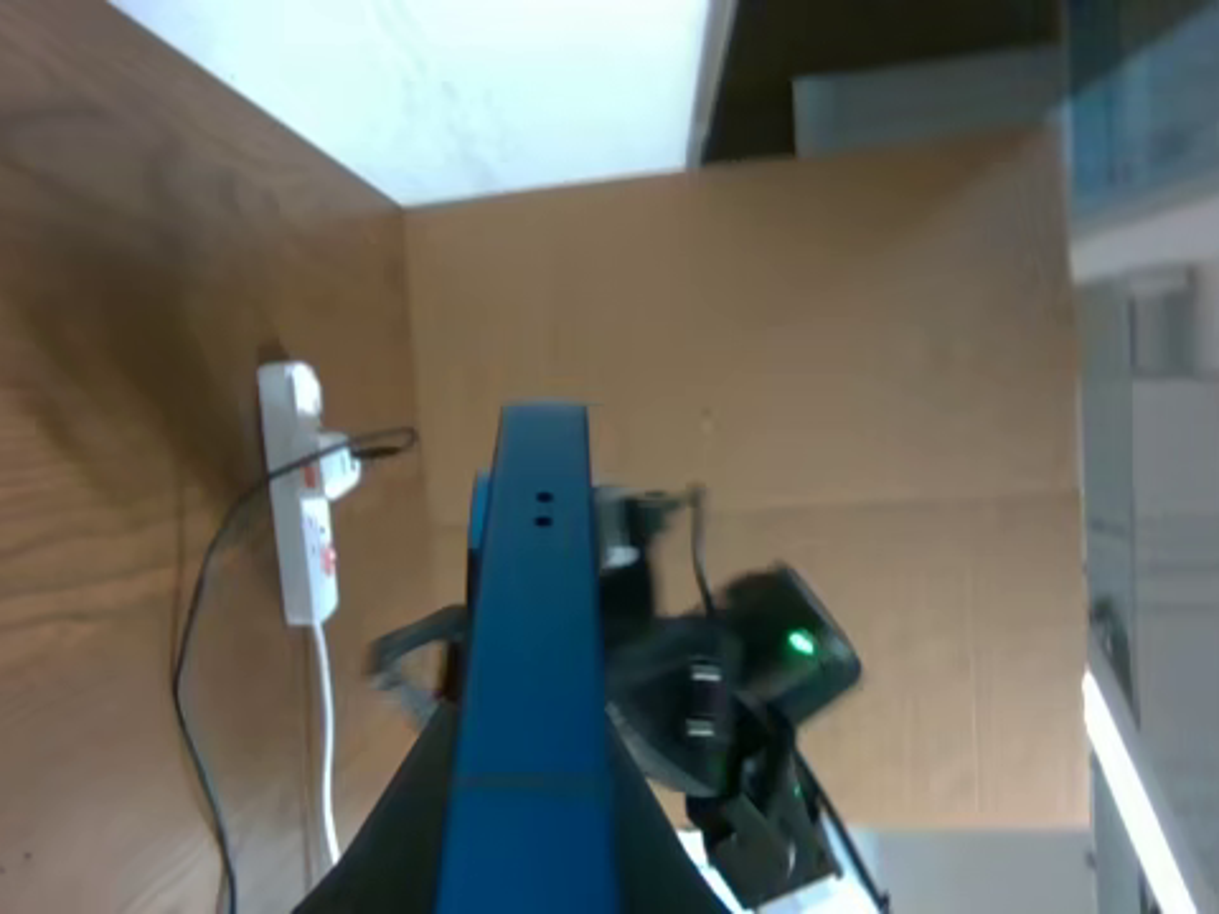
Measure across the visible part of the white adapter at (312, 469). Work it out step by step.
Physical size ≈ 20.4 cm
Opposite edges: (301, 365), (329, 615)
Size in pixels = √((329 − 301)² + (615 − 365)²) = 252 px
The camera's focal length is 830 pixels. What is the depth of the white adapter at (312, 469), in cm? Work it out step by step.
Distance from the camera = focal length × physical size / size in pixels = 830 × 20.4 / 252 = 67.2 cm
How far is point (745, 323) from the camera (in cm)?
96.9
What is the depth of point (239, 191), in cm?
63.3
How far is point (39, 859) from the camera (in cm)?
38.5
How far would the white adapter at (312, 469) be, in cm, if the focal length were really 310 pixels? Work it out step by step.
Distance from the camera = focal length × physical size / size in pixels = 310 × 20.4 / 252 = 25.1 cm
